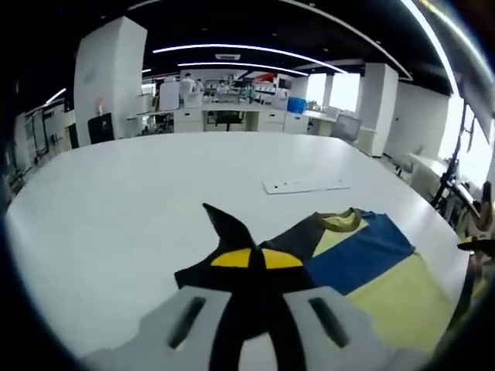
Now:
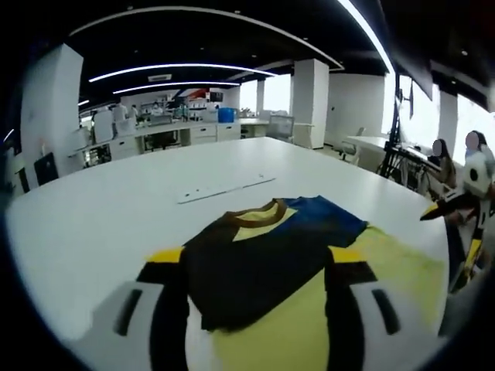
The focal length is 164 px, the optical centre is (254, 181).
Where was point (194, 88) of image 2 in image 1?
[262, 71]
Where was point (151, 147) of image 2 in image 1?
[214, 121]
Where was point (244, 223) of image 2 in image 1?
[328, 226]
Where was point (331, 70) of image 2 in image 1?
[400, 79]
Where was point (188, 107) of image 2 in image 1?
[254, 89]
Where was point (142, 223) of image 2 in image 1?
[232, 207]
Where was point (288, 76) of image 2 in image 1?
[358, 76]
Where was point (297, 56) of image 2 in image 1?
[368, 57]
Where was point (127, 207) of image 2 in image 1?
[211, 186]
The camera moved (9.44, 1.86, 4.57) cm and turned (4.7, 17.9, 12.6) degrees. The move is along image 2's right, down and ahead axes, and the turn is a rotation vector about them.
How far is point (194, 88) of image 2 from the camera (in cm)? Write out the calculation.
Same point in image 1: (262, 71)
Lens distortion: too large to triangulate
Estimated depth ≈ 582.1 cm
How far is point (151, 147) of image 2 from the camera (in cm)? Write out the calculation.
Same point in image 1: (214, 121)
Lens distortion: too large to triangulate
Estimated depth ≈ 257.4 cm
